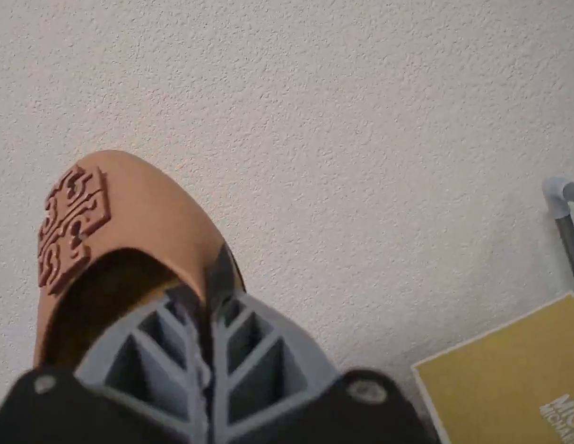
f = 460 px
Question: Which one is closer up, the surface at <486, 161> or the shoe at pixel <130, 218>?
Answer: The shoe at pixel <130, 218>

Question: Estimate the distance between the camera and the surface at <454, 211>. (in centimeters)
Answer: 41.5 centimeters

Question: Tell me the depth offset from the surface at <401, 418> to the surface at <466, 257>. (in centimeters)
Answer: 35.1 centimeters

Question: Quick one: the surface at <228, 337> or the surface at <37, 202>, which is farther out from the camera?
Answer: The surface at <37, 202>

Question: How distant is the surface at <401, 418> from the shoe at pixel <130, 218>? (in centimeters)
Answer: 9.2 centimeters

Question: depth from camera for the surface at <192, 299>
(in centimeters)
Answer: 11.6 centimeters

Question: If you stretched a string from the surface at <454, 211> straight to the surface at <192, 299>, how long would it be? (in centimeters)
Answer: 34.5 centimeters

